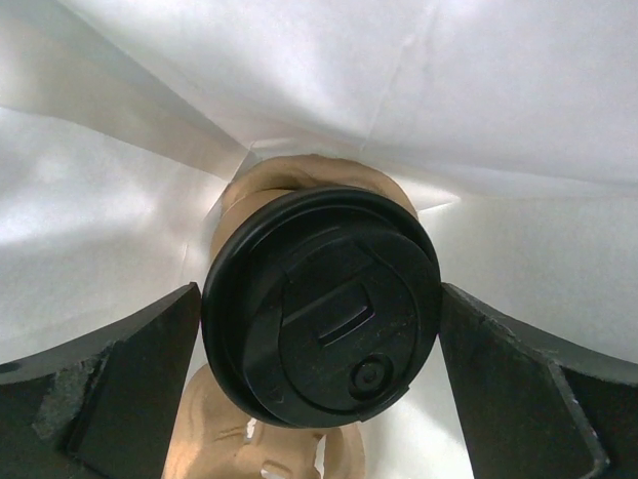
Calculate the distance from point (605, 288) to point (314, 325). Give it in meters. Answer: roughly 0.186 meters
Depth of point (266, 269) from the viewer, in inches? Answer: roughly 4.9 inches
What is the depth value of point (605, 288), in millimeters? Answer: roughly 218 millimeters
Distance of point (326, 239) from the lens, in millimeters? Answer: roughly 124 millimeters
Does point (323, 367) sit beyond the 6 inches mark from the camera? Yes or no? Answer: no
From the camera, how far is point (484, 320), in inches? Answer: roughly 4.0 inches
